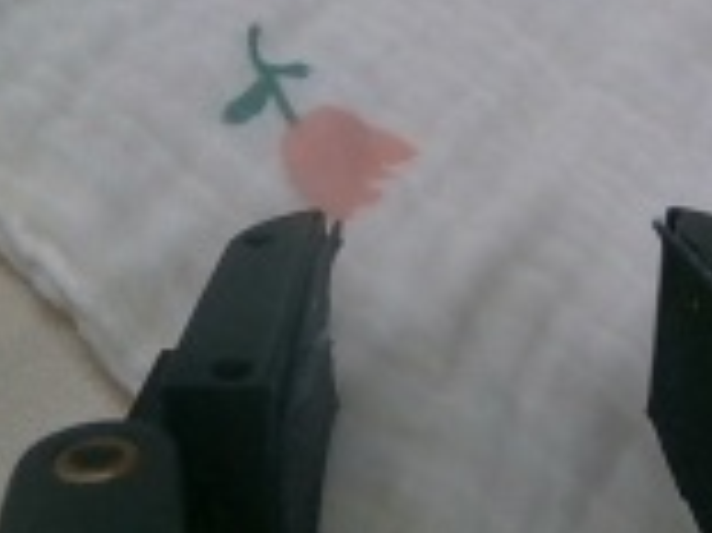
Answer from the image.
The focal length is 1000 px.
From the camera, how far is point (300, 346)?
8.0 cm
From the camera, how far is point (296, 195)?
10.9 cm
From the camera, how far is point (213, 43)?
13.3 cm
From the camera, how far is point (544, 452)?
9.6 cm
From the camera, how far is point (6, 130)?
11.4 cm
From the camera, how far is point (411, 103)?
12.2 cm
